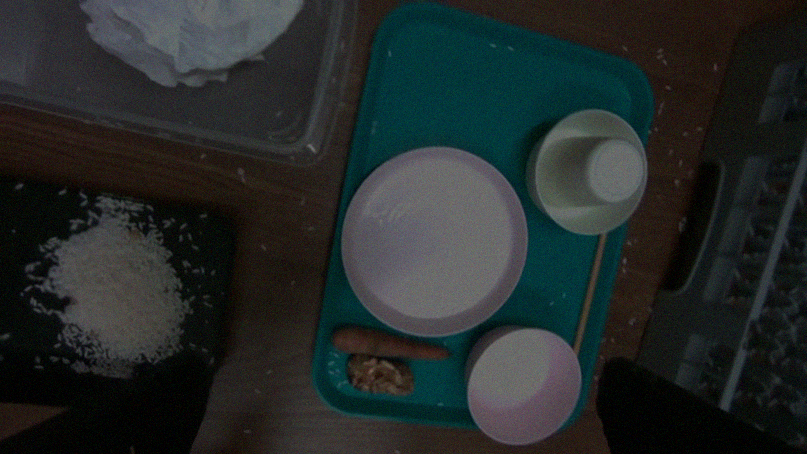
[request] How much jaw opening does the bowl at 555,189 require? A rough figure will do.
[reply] 12 cm.
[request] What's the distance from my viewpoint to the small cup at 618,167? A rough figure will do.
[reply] 35 cm.
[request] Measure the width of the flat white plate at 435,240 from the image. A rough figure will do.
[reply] 19 cm.
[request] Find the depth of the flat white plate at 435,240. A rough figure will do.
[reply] 42 cm.
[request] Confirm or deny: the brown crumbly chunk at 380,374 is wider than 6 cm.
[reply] No.
